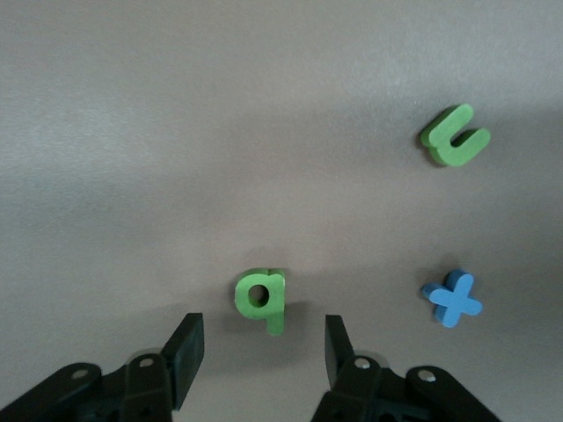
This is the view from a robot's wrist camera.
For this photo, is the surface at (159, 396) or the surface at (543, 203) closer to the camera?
The nearer one is the surface at (159, 396).
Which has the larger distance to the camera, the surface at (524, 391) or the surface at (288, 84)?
The more distant is the surface at (524, 391).
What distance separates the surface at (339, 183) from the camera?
Close to 16 centimetres.
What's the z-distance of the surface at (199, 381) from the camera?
I'd estimate 18 centimetres.
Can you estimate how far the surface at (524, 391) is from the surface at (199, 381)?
That's roughly 18 centimetres.
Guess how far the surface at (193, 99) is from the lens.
It's 15 centimetres away.
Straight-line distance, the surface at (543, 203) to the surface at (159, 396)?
Best guess: 19 centimetres.
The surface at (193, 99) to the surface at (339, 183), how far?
Estimated: 8 centimetres.
